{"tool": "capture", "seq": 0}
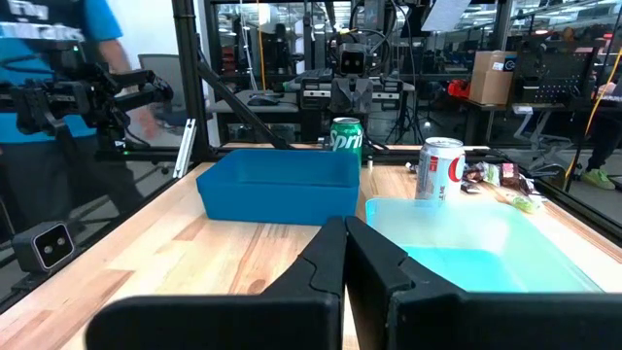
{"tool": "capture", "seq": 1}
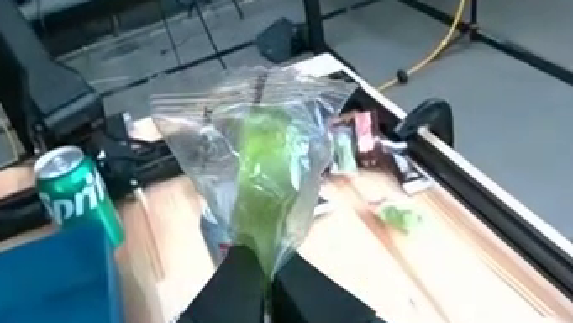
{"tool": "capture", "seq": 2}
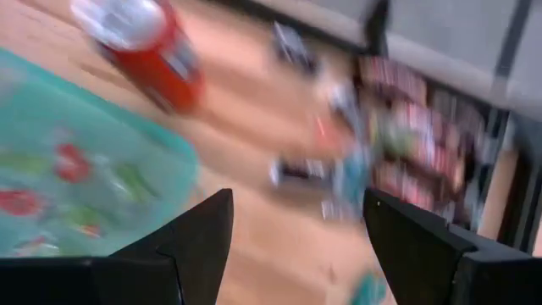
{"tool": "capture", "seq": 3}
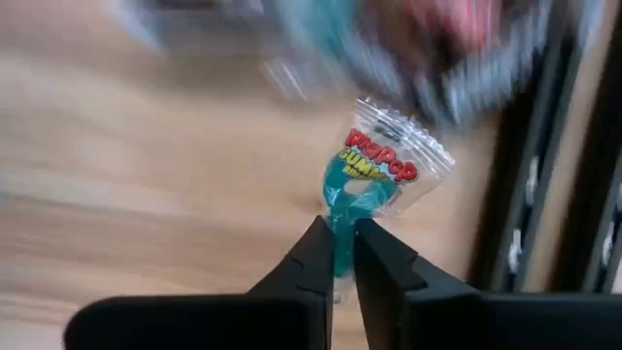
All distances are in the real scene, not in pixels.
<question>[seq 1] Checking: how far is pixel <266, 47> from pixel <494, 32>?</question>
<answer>1.102 meters</answer>
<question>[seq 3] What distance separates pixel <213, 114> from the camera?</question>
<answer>0.150 meters</answer>
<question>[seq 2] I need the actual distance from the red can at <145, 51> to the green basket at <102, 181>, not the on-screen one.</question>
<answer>0.165 meters</answer>
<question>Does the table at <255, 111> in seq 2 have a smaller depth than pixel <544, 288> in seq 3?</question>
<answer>no</answer>
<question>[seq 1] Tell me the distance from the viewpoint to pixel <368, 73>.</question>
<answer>2.619 meters</answer>
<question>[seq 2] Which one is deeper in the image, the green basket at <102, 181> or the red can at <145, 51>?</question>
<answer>the green basket</answer>
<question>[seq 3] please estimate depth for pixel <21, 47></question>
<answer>0.136 meters</answer>
